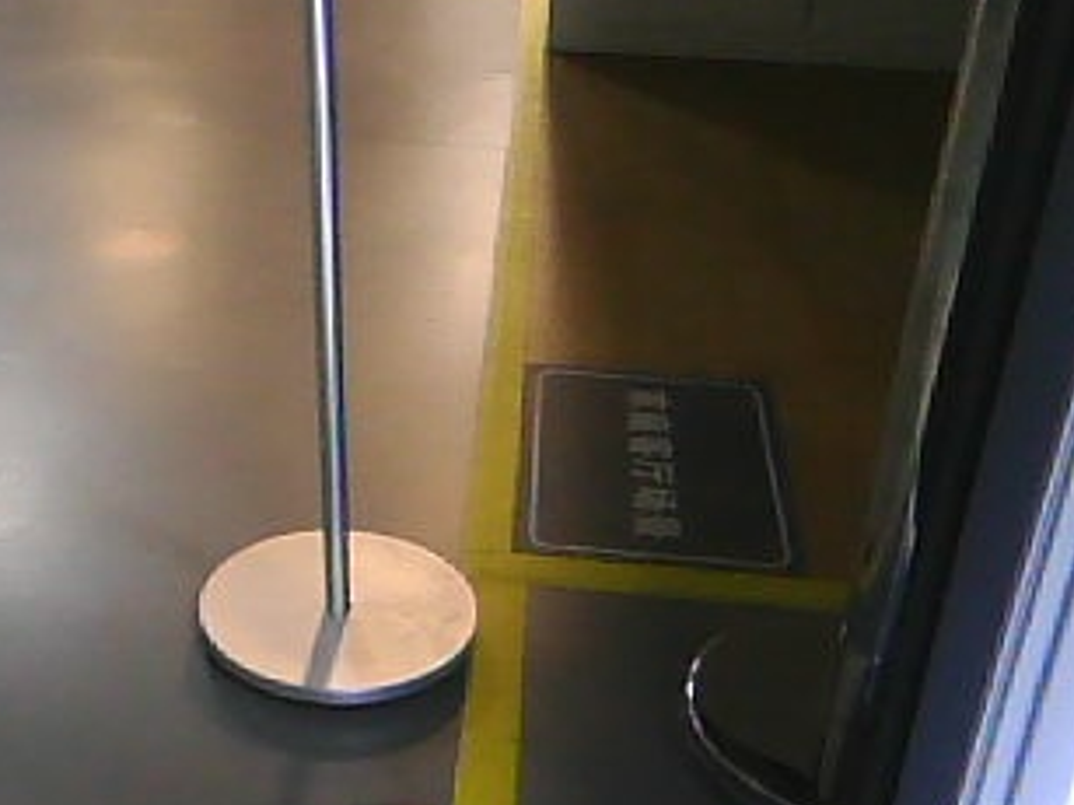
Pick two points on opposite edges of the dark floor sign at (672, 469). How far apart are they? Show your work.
Actual size ≈ 28.2 cm
Edges: (531, 458), (782, 478)
Size in pixels = √((782 - 531)² + (478 - 458)²) = 252 px
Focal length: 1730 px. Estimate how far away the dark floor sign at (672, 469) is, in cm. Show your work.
Depth = focal length × actual size / size in pixels = 1730 × 28.2 / 252 = 193.6 cm
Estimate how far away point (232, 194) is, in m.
2.671
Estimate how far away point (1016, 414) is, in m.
0.749
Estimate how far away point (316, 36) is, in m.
1.357
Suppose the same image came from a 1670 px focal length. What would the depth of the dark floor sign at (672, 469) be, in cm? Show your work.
Depth = focal length × actual size / size in pixels = 1670 × 28.2 / 252 = 186.9 cm
